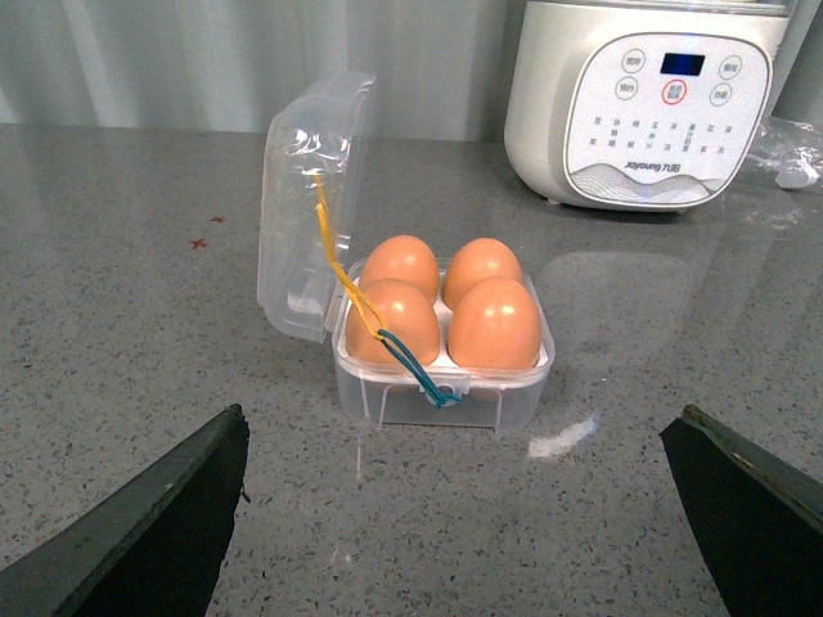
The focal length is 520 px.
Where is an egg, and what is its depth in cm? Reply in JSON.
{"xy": [495, 330], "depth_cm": 21.9}
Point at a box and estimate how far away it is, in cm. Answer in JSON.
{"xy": [315, 138], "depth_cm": 16.9}
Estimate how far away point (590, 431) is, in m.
0.24
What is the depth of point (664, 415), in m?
0.25
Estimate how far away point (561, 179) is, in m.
0.45
